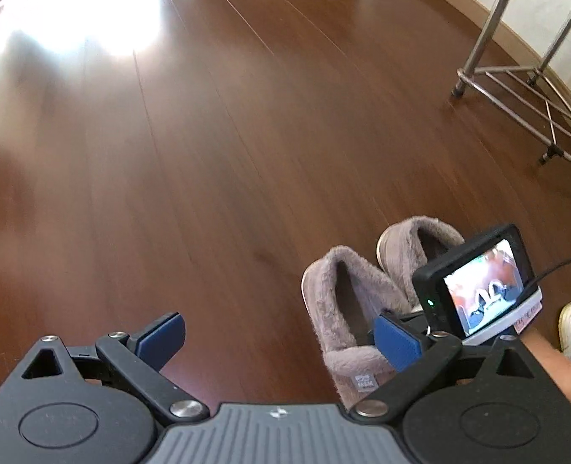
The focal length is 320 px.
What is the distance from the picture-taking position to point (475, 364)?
79 mm

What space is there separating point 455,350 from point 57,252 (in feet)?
1.73

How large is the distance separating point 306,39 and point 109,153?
448mm

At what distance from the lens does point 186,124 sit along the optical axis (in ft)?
1.58

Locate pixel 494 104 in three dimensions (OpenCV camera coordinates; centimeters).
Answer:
(41.4, -26.0, 48.6)

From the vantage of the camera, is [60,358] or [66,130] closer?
[60,358]

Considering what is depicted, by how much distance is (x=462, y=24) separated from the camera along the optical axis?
65.8cm

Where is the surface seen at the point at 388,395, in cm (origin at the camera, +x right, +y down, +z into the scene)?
(2.4, 3.8, 6.3)

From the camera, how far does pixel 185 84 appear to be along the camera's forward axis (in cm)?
51.9

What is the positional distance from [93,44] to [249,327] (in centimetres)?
79.3

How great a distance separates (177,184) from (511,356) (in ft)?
1.47

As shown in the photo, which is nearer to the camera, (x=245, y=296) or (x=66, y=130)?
(x=245, y=296)

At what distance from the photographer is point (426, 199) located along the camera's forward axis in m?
0.43

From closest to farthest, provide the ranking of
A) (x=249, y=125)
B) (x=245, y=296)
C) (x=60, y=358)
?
(x=60, y=358)
(x=245, y=296)
(x=249, y=125)

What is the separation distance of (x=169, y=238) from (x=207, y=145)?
157 mm

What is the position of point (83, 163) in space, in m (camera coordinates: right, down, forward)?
(-0.355, -0.125, 0.460)

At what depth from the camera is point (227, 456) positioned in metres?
0.04

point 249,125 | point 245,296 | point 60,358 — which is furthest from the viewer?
point 249,125

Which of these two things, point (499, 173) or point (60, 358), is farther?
point (499, 173)

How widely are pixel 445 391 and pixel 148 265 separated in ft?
1.33

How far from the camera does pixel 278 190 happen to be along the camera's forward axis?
0.44m

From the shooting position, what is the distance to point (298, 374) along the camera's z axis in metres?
0.35

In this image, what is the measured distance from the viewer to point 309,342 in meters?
0.36
